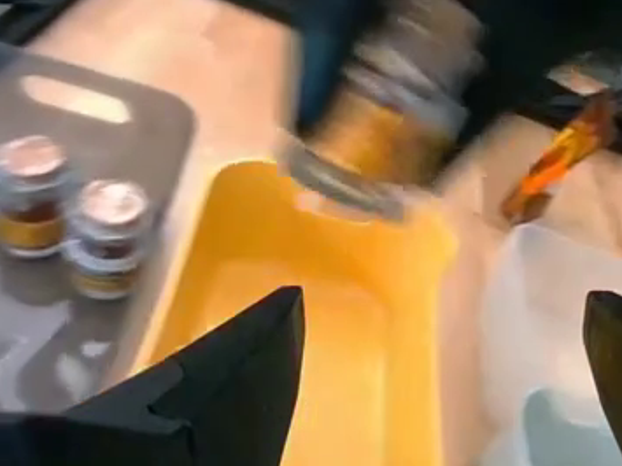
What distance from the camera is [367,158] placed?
0.144 meters

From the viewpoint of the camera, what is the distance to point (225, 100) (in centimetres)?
47.8

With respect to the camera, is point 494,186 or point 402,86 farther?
point 494,186

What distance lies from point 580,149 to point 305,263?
0.763ft

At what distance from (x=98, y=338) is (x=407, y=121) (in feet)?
0.770

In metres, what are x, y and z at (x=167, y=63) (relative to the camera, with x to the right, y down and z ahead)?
(-0.119, -0.143, 0.490)

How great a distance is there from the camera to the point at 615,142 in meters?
0.621

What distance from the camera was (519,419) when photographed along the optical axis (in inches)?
9.93

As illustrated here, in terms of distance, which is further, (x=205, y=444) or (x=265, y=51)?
(x=265, y=51)

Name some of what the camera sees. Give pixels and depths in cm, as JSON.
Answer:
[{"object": "jar", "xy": [393, 91], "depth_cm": 13.8}]

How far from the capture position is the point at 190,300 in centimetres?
30.7

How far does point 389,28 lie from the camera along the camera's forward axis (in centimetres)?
13.6

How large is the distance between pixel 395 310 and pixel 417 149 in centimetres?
22.6

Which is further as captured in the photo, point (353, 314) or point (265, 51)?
point (265, 51)

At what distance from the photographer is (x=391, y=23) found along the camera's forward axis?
13.6cm

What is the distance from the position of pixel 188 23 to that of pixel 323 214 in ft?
0.971

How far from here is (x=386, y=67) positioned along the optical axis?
13.7 centimetres

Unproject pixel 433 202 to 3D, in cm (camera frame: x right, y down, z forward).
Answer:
(10.4, -2.6, 47.0)
